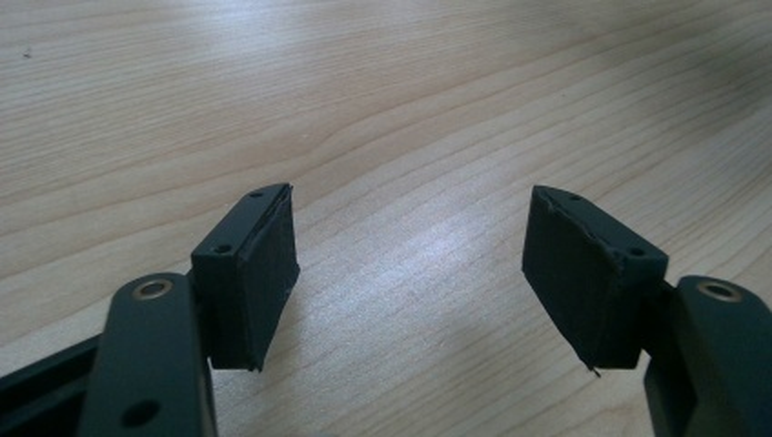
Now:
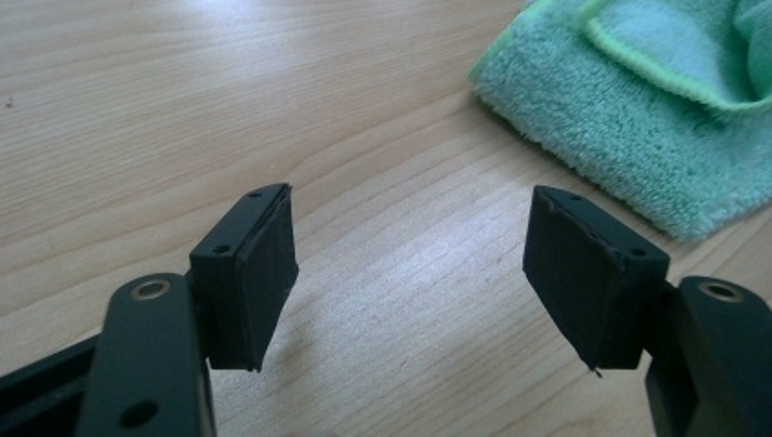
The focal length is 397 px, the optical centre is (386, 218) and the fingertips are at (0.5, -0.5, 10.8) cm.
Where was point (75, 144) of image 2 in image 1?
[98, 100]
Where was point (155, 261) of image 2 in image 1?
[184, 224]
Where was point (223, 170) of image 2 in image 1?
[253, 136]
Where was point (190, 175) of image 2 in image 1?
[219, 139]
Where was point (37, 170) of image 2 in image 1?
[58, 124]
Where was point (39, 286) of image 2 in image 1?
[61, 243]
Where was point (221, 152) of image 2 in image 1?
[251, 118]
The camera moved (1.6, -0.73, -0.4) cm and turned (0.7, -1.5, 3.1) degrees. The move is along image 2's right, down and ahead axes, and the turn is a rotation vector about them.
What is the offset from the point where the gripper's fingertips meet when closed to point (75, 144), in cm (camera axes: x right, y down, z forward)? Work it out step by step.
Match in image 1: (98, 100)
Lens distortion: small
Without the rotation = (98, 100) rotated by (-0.7, 1.5, -3.1) degrees = (109, 122)
Shift in x = 109 - 75 = 34 px
Pixels from centre = 109 - 386 = -277 px
Depth = (focal length * move right - pixels from centre * move ahead) / shift = (397 * 1.6 - (-277) * (-0.4)) / 34 = (635.2 - 110.8) / 34 = 524.4 / 34 = 15.4 cm
Right of the camera = (x - centre x) * depth / focal length = (75 - 386) * 15.4 / 397 = -12.1 cm
Down from the camera = (y - centre y) * depth / focal length = (144 - 218) * 15.4 / 397 = -2.9 cm
From the fingertips = (right, down, depth) - fingertips = (-12.1, -2.9, 15.4) - (0.5, -0.5, 10.8) = (-12.6, -2.4, 4.6) cm
Between the fingers? no
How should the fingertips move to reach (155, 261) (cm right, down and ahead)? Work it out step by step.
Match in image 1: (184, 224)
Lens distortion: small
Without the rotation = (184, 224) rotated by (-0.7, 1.5, -3.1) degrees = (198, 239)
Shift in x = 198 - 155 = 43 px
Pixels from centre = 198 - 386 = -188 px
Depth = (focal length * move right - pixels from centre * move ahead) / shift = (397 * 1.6 - (-188) * (-0.4)) / 43 = (635.2 - 75.2) / 43 = 560 / 43 = 13.0 cm
Right of the camera = (x - centre x) * depth / focal length = (155 - 386) * 13.0 / 397 = -7.6 cm
Down from the camera = (y - centre y) * depth / focal length = (261 - 218) * 13.0 / 397 = 1.4 cm
From the fingertips = (right, down, depth) - fingertips = (-7.6, 1.4, 13.0) - (0.5, -0.5, 10.8) = (-8.1, 1.9, 2.2) cm
Between the fingers? no
